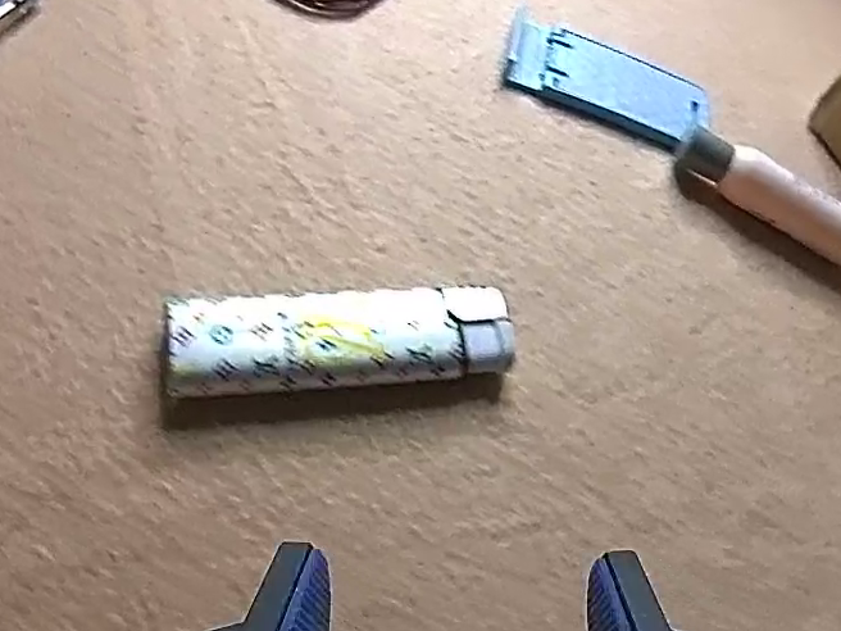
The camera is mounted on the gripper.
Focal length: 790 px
Q: To switch this shot from landscape to portrait, suppose you rotate it a quarter turn to the left, counterclockwise. Would the white lighter then sit above or below the lip balm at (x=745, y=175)?
A: below
Q: If a flashlight at the white lighter were aimed straight at the lip balm, which way across the photo would its beam point, left or right?
A: right
